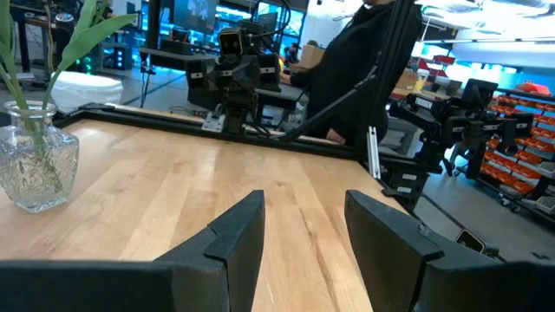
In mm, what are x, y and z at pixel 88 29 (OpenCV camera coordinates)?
(-217, -147, 316)

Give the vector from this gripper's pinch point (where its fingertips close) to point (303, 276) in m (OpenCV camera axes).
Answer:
(0.019, 0.122, 0.227)

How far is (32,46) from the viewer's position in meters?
3.650

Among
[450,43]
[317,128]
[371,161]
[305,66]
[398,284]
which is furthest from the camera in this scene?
[450,43]

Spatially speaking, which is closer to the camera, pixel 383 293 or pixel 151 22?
pixel 383 293

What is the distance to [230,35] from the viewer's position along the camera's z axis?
1.801 ft

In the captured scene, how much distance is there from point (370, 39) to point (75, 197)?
809mm

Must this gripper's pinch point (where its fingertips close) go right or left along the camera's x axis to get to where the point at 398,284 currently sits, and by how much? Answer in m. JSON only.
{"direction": "right", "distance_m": 0.019}

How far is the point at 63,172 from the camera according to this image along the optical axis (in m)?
0.350

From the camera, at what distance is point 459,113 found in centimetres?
78.2

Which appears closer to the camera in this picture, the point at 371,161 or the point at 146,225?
the point at 146,225

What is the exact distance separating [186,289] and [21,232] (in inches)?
15.20

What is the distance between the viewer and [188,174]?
1.702 feet

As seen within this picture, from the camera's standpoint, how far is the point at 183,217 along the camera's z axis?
39.4 cm

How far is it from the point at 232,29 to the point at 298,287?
0.477 m

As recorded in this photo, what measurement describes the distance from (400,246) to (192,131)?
0.710 metres

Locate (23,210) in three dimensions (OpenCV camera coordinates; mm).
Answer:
(-313, 63, 340)

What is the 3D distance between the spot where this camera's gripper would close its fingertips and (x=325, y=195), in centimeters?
45.5

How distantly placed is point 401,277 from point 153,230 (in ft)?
1.152

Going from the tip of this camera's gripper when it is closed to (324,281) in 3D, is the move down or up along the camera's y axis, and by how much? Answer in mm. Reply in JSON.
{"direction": "down", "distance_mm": 127}

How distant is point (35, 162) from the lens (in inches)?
12.65

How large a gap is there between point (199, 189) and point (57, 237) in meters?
0.203

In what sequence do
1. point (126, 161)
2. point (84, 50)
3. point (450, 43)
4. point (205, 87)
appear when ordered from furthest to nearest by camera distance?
1. point (450, 43)
2. point (205, 87)
3. point (126, 161)
4. point (84, 50)

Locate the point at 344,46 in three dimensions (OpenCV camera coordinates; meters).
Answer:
(0.204, -0.352, 0.876)

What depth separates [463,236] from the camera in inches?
16.73

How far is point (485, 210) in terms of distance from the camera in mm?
3053

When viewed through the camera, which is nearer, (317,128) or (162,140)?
(162,140)
